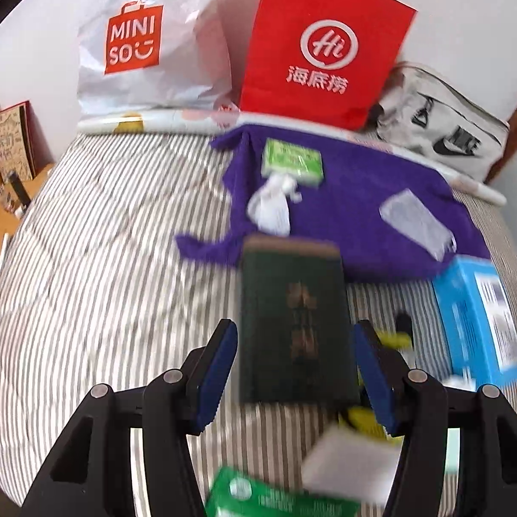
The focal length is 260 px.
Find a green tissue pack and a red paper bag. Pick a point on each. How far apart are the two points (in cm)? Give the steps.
Green tissue pack: at (293, 162), depth ≈ 30.2 cm
Red paper bag: at (321, 48), depth ≈ 29.2 cm
Gap across the image ≈ 19.8 cm
Depth gap = 30.2 - 29.2 = 1.0 cm
Straight-line distance = √(gap across the image² + depth gap²) = √(19.8² + 1.0²) = 19.8 cm
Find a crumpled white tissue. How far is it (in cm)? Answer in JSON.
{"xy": [272, 206], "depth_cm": 25.9}
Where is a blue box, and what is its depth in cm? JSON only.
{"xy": [477, 316], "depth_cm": 22.1}
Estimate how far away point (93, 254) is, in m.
0.21
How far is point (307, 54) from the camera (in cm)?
30.1
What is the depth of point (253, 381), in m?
0.14
